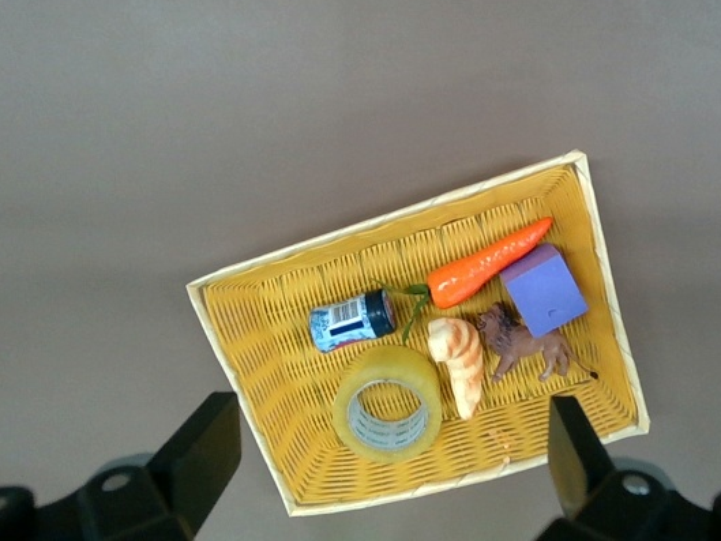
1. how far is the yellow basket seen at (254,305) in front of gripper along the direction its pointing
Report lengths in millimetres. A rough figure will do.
386 mm
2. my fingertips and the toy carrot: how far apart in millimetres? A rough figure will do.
356 mm
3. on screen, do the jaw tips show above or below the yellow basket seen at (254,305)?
below
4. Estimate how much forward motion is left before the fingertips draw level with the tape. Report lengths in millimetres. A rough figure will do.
368 mm
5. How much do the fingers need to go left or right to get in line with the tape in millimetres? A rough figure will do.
36 mm to the left
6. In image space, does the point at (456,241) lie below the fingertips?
no
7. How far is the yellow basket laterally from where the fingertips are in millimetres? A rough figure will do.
175 mm to the left
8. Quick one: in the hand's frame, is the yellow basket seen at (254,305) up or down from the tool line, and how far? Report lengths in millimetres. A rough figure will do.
80 mm down
